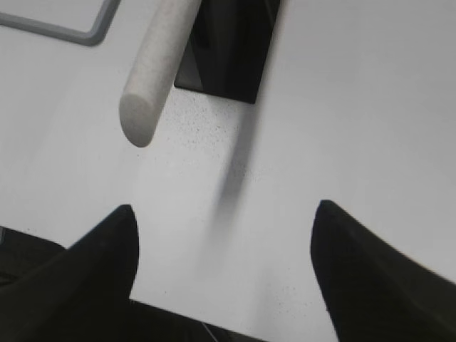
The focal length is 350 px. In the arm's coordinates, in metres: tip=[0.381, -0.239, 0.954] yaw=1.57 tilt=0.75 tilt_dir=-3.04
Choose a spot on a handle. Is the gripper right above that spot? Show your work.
Handle: pixel (154, 70)
Where the gripper would land: (243, 255)
Offset right in the image ≈ -0.035 m
Offset up in the image ≈ 0.077 m
Image right, in the arm's axes = (cos(yaw), sin(yaw)) = (cos(1.57), sin(1.57)) = (0.001, 1.000)
Image up, in the arm's axes = (-sin(yaw), cos(yaw)) = (-1.000, 0.001)
Move = offset right × image right + offset up × image up = -0.035 × (0.001, 1.000) + 0.077 × (-1.000, 0.001) = (-0.077, -0.035) m
New position = tip + move = (0.381, -0.239) + (-0.077, -0.035) = (0.304, -0.274) m
Distance to move = √((-0.077)² + (-0.035)²) = 0.085 m
Lined up (within 0.02 m)? 0.085 ≥ 0.02, so no
